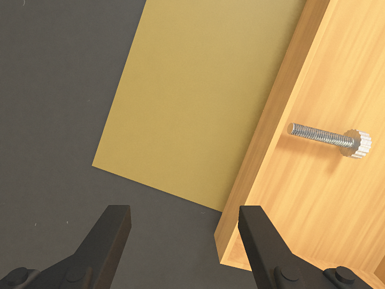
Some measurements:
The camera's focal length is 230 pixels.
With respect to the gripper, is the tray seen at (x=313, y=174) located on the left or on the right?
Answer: For the tray, it's right.
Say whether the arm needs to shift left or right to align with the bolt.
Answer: Right for the bolt.
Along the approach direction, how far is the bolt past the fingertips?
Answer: Roughly 58 mm ahead of the tips.
